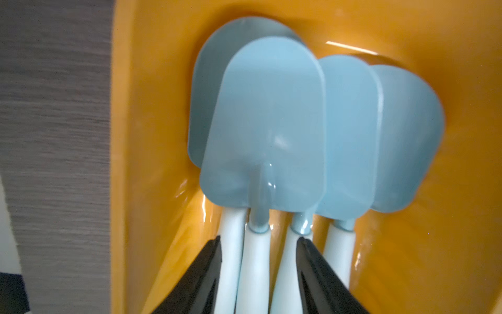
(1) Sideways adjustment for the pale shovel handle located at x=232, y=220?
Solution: 1.4 centimetres to the left
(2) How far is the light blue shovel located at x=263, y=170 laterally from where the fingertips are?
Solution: 0.4 centimetres to the right
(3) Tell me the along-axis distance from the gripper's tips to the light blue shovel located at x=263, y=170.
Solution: 1.4 centimetres
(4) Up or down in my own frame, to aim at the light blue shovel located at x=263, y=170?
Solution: Up
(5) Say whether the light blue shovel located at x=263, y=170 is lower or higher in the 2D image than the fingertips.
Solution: Higher
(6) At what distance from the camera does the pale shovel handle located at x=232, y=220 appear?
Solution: 11.0 centimetres
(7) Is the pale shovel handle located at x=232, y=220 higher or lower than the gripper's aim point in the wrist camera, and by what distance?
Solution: 0.2 centimetres up
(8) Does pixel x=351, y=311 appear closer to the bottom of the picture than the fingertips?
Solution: Yes
